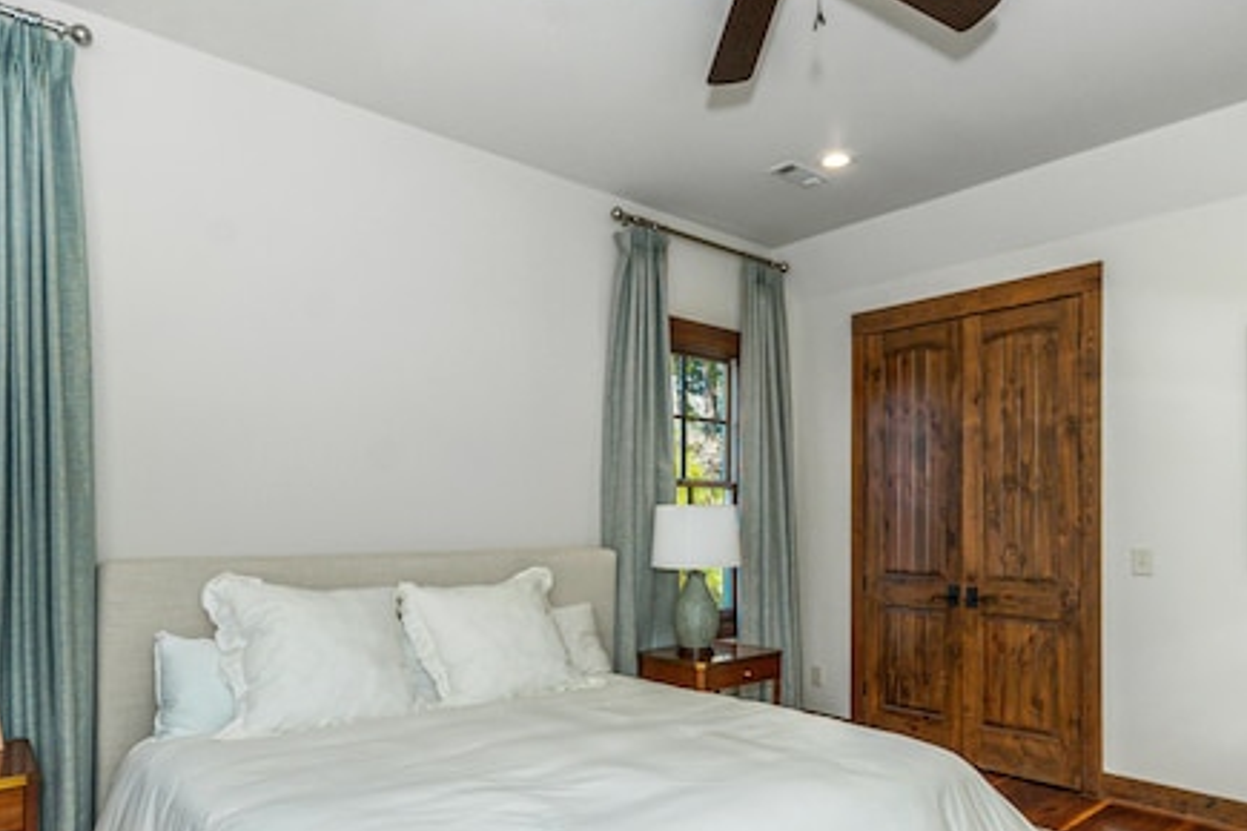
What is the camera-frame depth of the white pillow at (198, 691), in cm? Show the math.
Edge pixels: (195, 637), (195, 735)
Actual span parallel to the image plane ~ 29.1 cm
Span in the image = 735 - 637 = 98 px
Focal length ~ 830 px
Distance = focal length * actual span / span in the image = 830 * 29.1 / 98 = 246.5 cm
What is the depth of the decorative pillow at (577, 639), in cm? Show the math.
Edge pixels: (571, 604), (594, 677)
Actual span parallel to the image plane ~ 30.8 cm
Span in the image = sqrt((594 - 571)**2 + (677 - 604)**2) = 77 px
Distance = focal length * actual span / span in the image = 830 * 30.8 / 77 = 332.0 cm
